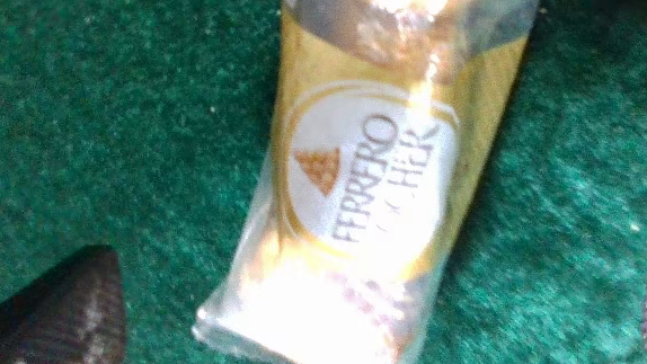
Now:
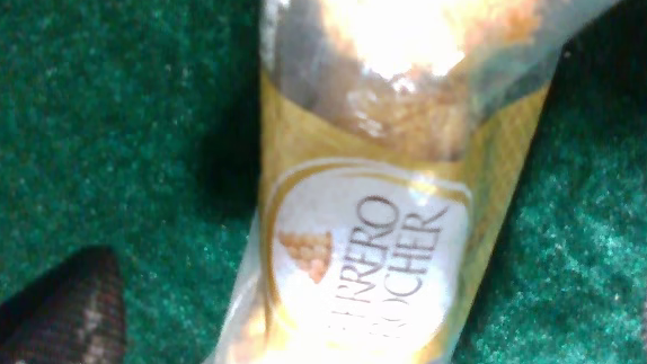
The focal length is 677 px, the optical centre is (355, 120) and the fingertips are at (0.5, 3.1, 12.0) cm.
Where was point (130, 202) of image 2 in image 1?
[152, 142]
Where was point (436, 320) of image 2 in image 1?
[426, 235]
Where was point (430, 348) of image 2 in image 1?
[420, 262]
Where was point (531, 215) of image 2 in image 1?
[510, 158]
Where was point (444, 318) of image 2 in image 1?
[433, 234]
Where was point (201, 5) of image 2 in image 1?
out of view
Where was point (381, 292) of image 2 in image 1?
[380, 204]
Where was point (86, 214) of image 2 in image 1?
[111, 154]
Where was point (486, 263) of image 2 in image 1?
[470, 197]
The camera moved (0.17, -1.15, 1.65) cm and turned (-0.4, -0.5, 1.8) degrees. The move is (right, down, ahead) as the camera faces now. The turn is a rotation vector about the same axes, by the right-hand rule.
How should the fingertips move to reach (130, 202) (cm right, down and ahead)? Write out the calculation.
In image 1: (152, 142)
Lens distortion: small
With the camera's turn undone = (152, 142) rotated by (0.4, 0.5, -1.8) degrees = (159, 143)
Disparity in y = 143 - 202 = -59 px
Pixels from centre = 143 - 120 = 23 px
Depth = (focal length × move down - pixels from centre × move ahead) / disparity = (677 × (-1.15) - 23 × 1.65) / (-59) = (-778.55 - 37.95) / (-59) = -816.5 / (-59) = 13.8 cm
Right of the camera = (x - centre x) × depth / focal length = (130 - 355) × 13.8 / 677 = -4.6 cm
Down from the camera = (y - centre y) × depth / focal length = (202 - 120) × 13.8 / 677 = 1.7 cm
Offset = (right, down, depth) - fingertips = (-4.6, 1.7, 13.8) - (0.5, 3.1, 12.0) = (-5.1, -1.4, 1.8) cm
Is that point where the fingertips would close? no
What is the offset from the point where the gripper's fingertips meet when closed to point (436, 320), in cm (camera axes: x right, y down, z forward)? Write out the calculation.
In image 1: (426, 235)
Lens distortion: small
With the camera's turn undone = (426, 235) rotated by (0.4, 0.5, -1.8) degrees = (435, 228)
Disparity in y = 228 - 320 = -92 px
Pixels from centre = 228 - 120 = 108 px
Depth = (focal length × move down - pixels from centre × move ahead) / disparity = (677 × (-1.15) - 108 × 1.65) / (-92) = (-778.55 - 178.2) / (-92) = -956.75 / (-92) = 10.4 cm
Right of the camera = (x - centre x) × depth / focal length = (436 - 355) × 10.4 / 677 = 1.2 cm
Down from the camera = (y - centre y) × depth / focal length = (320 - 120) × 10.4 / 677 = 3.1 cm
Offset = (right, down, depth) - fingertips = (1.2, 3.1, 10.4) - (0.5, 3.1, 12.0) = (0.7, 0.0, -1.6) cm
Is that point where the fingertips would close? yes
